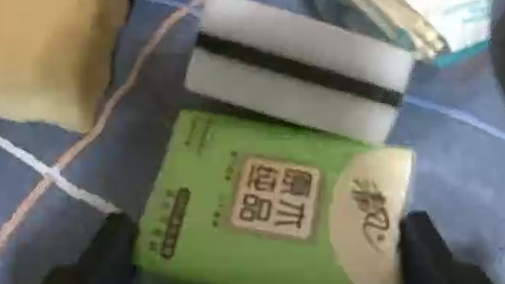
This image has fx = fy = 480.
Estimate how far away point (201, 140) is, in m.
0.128
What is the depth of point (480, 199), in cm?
14.6
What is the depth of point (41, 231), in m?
0.137
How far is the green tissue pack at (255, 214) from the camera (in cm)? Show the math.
True size ≈ 6.3 cm
Opposite edges: (151, 194), (397, 243)
Size in pixels = √((397 − 151)² + (243 − 194)²) = 251 px
Distance = focal length × true size / size in pixels = 480 × 6.3 / 251 = 12.0 cm
